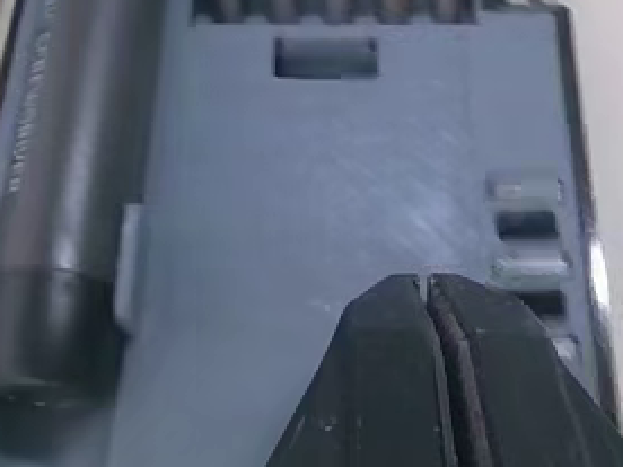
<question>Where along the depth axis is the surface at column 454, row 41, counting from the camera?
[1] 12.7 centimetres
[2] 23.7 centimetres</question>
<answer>1</answer>
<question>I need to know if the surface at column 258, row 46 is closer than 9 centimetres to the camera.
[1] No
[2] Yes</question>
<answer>1</answer>
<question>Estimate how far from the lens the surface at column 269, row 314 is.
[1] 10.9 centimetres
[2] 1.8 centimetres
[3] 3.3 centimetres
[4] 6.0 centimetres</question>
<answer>1</answer>
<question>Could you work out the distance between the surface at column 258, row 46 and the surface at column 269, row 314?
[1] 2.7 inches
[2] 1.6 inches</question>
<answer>2</answer>
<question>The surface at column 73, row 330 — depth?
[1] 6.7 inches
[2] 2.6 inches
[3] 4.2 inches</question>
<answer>3</answer>
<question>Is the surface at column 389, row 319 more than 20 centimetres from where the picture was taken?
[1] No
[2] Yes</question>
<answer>1</answer>
